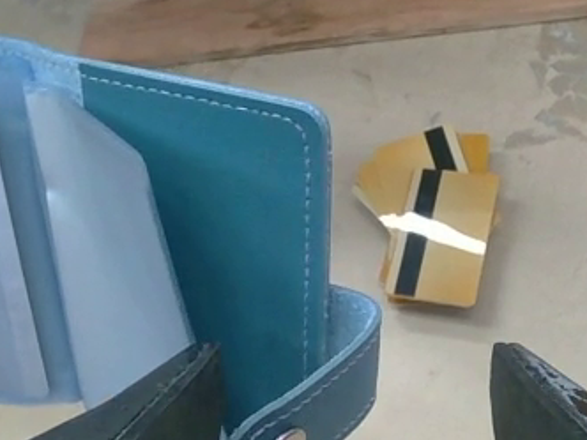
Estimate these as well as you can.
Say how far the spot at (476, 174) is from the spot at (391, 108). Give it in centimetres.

10.0 centimetres.

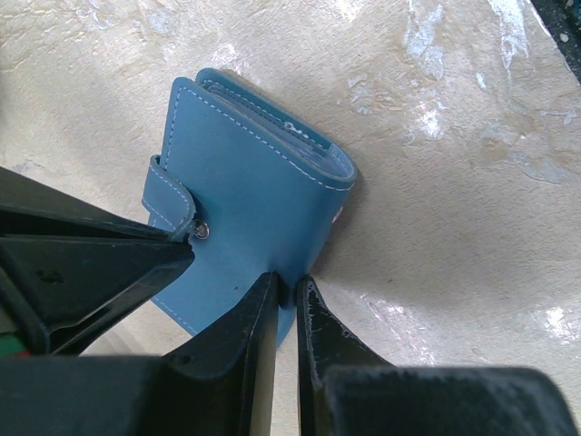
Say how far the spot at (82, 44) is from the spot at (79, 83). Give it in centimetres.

1.7 centimetres.

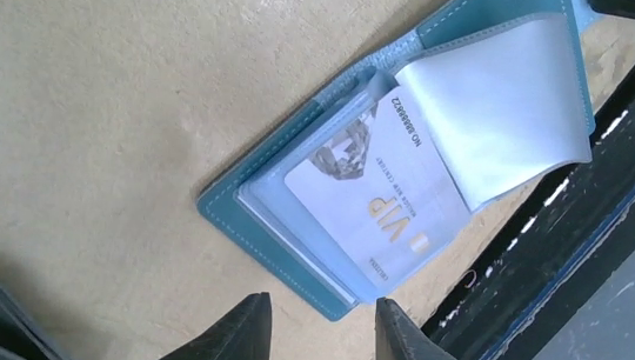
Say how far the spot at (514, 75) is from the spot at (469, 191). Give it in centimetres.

5.6 centimetres.

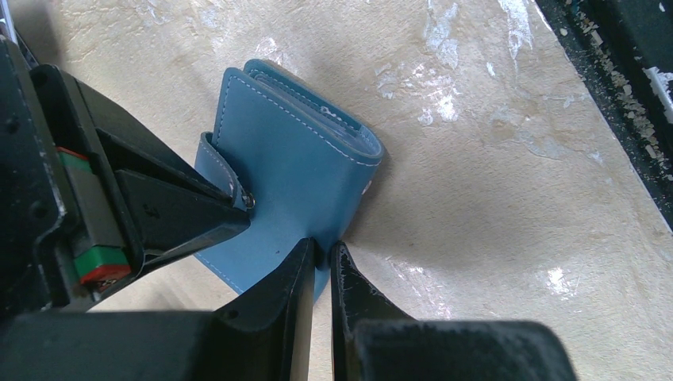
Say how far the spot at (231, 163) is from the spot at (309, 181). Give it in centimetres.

4.0 centimetres.

